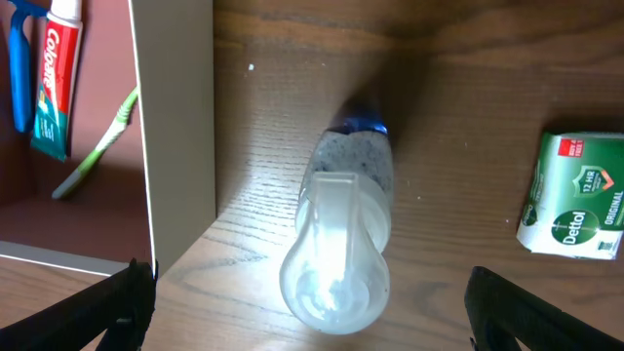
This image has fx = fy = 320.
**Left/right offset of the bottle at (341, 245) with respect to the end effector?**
The TCP must translate sideways to align with the bottle at (341, 245), by 0.9 centimeters right.

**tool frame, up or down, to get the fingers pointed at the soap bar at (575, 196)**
To aim directly at the soap bar at (575, 196), the end effector must shift, in its own frame, down.

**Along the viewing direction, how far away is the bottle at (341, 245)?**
Seen from the camera, the bottle at (341, 245) lies at a depth of 9.0 centimeters.

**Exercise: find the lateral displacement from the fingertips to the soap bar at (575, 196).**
Measured left/right from the fingertips, the soap bar at (575, 196) sits 17.5 centimeters right.

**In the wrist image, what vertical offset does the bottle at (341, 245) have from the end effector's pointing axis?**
Viewed through the wrist-mounted camera, the bottle at (341, 245) is displaced vertically from the gripper's boresight by 1.5 centimeters up.

